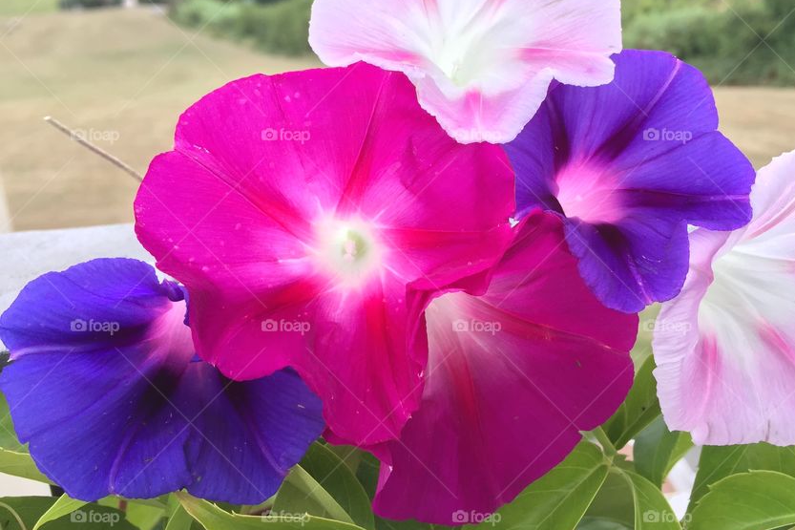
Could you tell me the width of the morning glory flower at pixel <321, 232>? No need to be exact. around 0.06m
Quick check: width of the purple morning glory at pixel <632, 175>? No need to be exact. around 0.05m
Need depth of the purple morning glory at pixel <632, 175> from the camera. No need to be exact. around 0.27m
